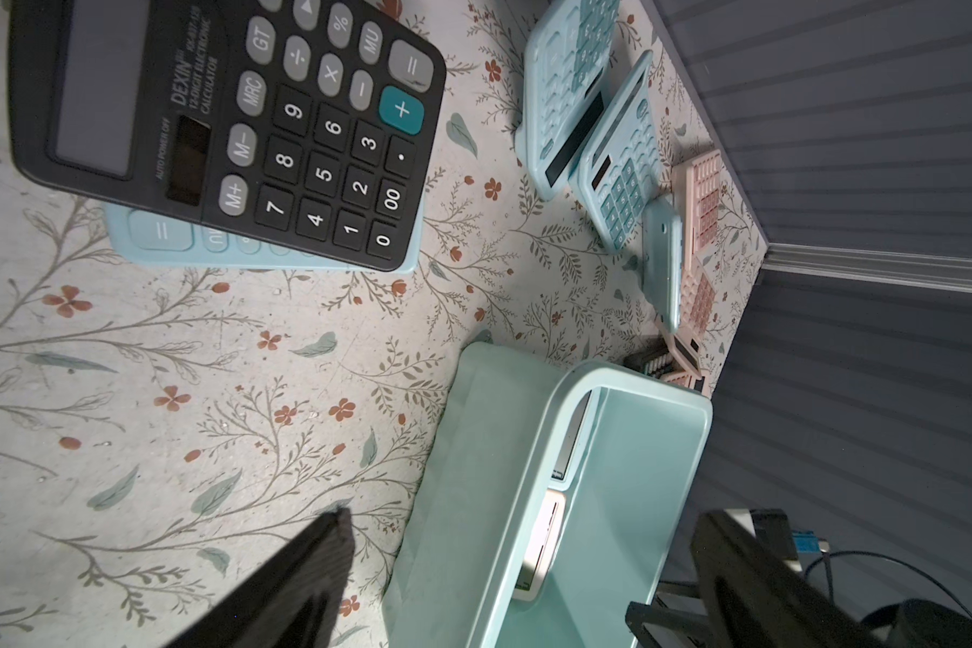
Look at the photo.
- Before grasping the black calculator at pixel 235,122, what lateral and vertical alignment move is needed?
- 0.126 m left; 0.090 m up.
- Check the distance from my fingertips to the storage box at pixel 477,449.
- 0.165 m.
- How far forward is the black calculator at pixel 235,122, measured from the fingertips along where the gripper points?
- 0.120 m.
